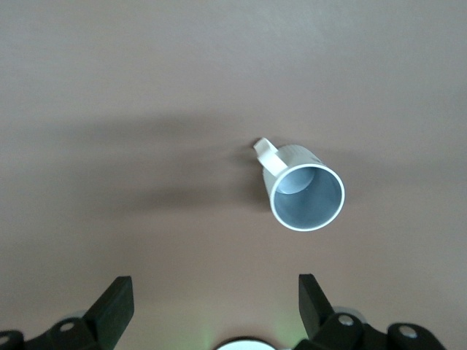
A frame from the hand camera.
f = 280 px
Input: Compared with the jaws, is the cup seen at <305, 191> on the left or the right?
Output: Right
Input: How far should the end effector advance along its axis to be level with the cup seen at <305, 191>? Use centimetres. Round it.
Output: Roughly 22 centimetres
